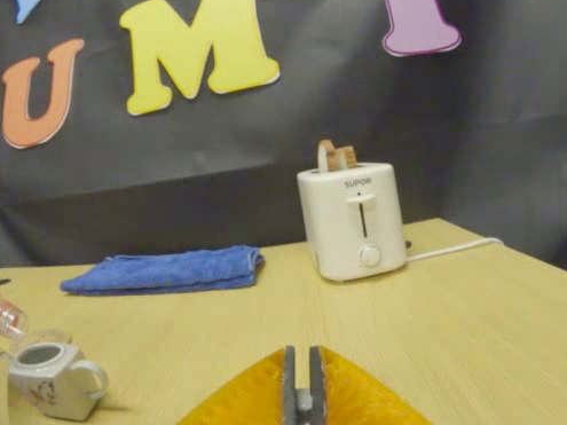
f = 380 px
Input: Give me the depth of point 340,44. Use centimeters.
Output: 65
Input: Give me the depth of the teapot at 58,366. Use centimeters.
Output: 21
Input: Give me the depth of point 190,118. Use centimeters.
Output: 75
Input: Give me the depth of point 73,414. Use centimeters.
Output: 20
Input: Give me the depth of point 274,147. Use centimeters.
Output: 72
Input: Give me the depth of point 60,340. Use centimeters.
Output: 37
